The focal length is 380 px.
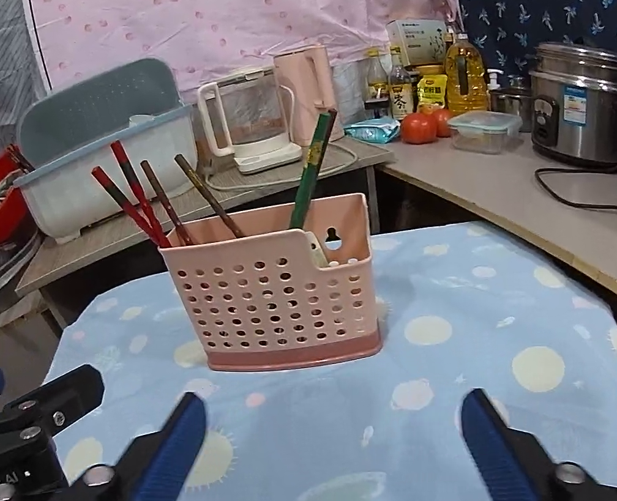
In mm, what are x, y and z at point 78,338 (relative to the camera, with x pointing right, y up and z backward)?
(-345, -119, -481)

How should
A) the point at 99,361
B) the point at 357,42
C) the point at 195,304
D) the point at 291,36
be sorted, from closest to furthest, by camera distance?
the point at 195,304, the point at 99,361, the point at 291,36, the point at 357,42

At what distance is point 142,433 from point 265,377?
0.462ft

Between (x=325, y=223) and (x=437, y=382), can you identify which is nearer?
(x=437, y=382)

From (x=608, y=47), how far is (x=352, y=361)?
3.288 feet

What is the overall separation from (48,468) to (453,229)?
594mm

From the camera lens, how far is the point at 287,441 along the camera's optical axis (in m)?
0.290

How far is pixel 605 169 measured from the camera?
0.608 meters

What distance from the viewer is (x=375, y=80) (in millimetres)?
1107

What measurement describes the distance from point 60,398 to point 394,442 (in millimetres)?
249

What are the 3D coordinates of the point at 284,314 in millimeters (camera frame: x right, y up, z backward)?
(-22, -58, -343)

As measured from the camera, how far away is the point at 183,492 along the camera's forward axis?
0.840ft

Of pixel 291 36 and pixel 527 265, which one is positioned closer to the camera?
pixel 527 265

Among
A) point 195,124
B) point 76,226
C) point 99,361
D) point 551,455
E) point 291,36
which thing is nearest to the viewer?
point 551,455

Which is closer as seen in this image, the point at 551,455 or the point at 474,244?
the point at 551,455

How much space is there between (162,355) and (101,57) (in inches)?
32.06

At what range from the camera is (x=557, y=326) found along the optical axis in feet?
1.097

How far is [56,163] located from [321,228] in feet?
1.912

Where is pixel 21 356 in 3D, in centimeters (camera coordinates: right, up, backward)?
(-67.6, -21.8, -67.4)

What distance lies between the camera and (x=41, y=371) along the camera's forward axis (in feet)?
2.317

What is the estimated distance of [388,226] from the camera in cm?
98.0

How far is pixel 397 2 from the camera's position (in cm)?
104.2

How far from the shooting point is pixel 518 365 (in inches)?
12.02
